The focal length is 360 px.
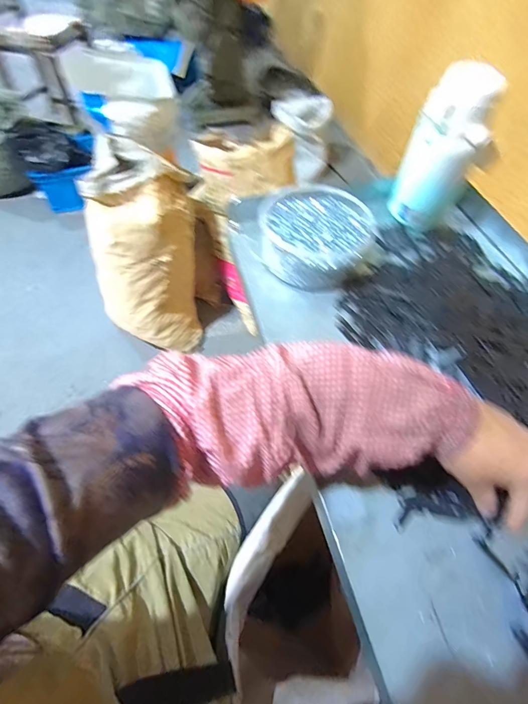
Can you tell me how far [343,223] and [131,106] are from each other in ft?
3.533

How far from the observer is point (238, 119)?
8.016 feet

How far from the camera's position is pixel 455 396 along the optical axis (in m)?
0.285

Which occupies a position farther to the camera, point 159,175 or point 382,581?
point 159,175

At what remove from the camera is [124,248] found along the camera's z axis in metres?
1.069

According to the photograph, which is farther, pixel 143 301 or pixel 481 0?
pixel 481 0

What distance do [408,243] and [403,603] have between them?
476 millimetres

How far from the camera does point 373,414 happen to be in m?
0.270

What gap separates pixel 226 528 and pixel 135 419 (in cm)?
39.9

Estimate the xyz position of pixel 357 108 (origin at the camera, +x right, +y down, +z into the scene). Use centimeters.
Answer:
(53.6, -139.5, 207.4)

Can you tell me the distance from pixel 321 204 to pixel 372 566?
1.464 ft

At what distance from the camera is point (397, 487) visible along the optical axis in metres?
0.353

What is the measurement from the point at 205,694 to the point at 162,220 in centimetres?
103.7

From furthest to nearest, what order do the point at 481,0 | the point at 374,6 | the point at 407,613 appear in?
the point at 374,6 > the point at 481,0 > the point at 407,613

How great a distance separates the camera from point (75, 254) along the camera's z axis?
166.7 cm

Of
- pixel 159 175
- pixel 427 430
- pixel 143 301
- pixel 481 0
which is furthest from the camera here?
pixel 481 0

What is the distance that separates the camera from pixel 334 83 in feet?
6.893

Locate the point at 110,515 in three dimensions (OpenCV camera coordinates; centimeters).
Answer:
(-8.9, 9.5, 21.1)

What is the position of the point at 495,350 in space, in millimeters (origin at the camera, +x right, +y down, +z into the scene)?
(272, -2, 426)

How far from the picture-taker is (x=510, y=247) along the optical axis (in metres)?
0.538

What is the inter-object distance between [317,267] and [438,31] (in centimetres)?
195.4

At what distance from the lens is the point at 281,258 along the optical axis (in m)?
0.479

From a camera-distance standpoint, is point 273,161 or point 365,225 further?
point 273,161
